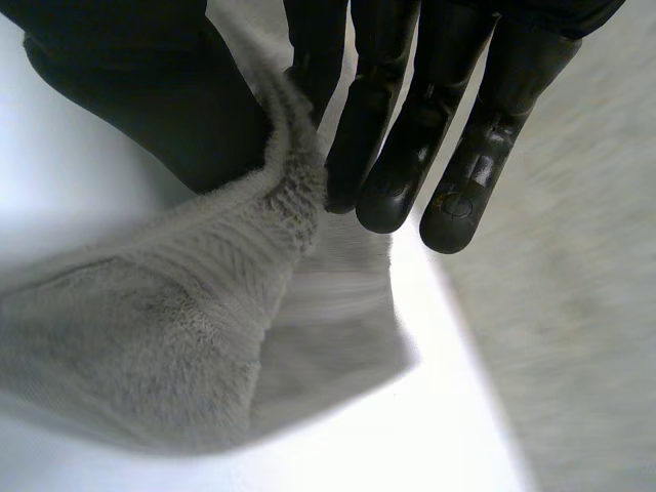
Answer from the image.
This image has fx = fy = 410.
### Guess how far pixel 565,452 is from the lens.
It's about 548 mm away.

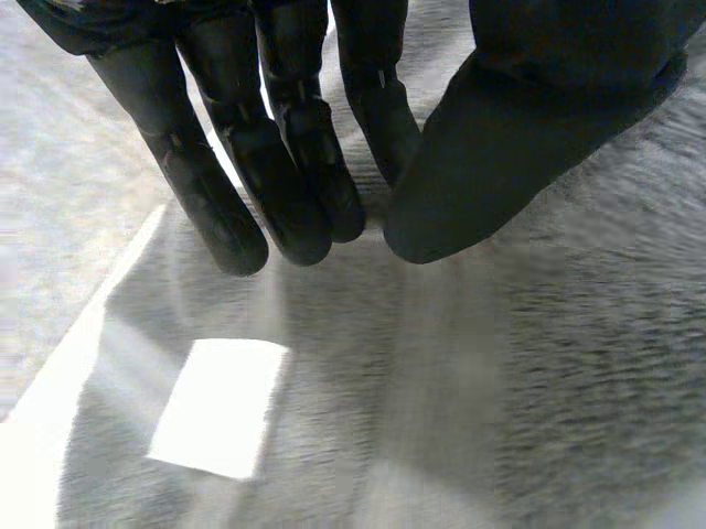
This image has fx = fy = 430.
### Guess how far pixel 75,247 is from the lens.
It's about 506 mm away.

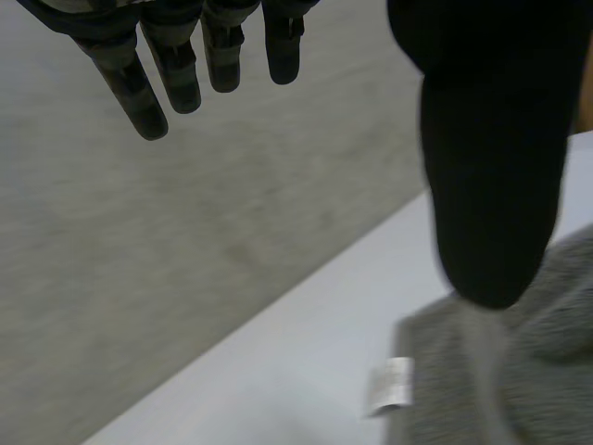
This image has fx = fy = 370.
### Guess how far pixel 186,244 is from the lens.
It's about 564 mm away.

